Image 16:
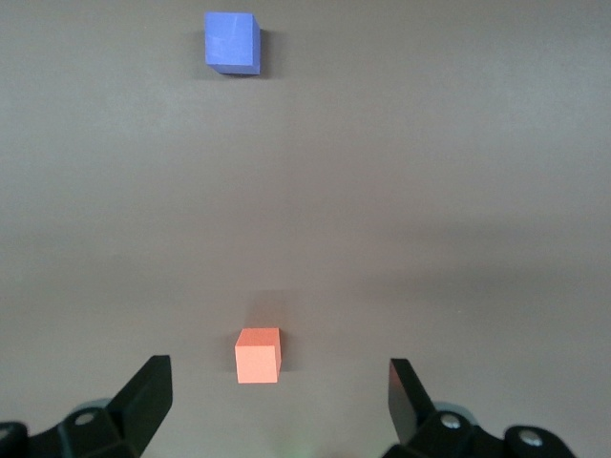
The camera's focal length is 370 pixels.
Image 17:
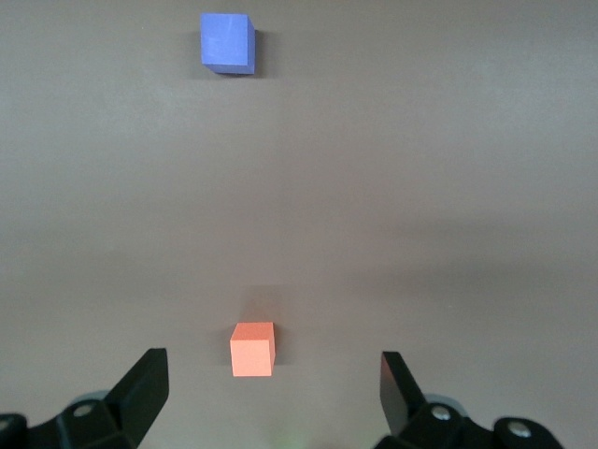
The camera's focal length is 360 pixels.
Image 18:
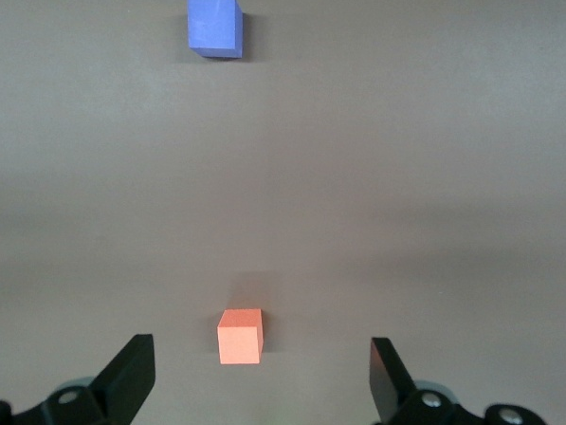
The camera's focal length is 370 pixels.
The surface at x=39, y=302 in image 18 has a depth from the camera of 61.0 cm.
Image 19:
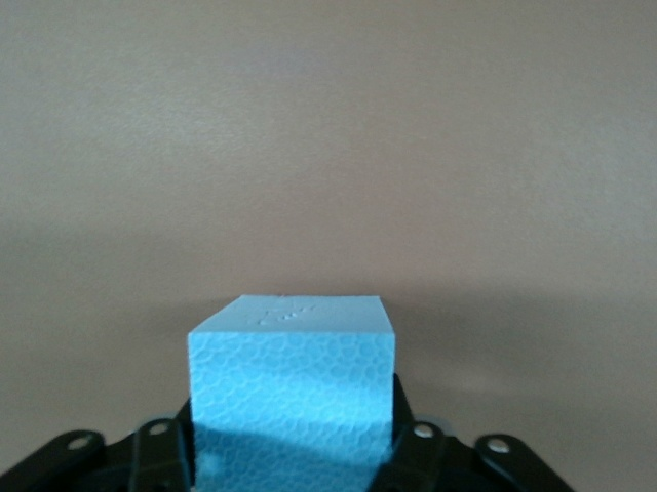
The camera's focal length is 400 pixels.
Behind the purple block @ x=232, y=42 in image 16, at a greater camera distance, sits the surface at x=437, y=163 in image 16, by 8.5 cm.
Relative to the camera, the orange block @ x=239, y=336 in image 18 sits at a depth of 55.2 cm.
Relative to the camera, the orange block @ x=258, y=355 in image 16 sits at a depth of 54.9 cm.
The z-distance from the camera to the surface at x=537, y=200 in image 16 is 54.3 cm.
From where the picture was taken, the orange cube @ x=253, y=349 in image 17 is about 54.9 cm away.
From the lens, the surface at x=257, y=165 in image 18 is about 54.8 cm away.
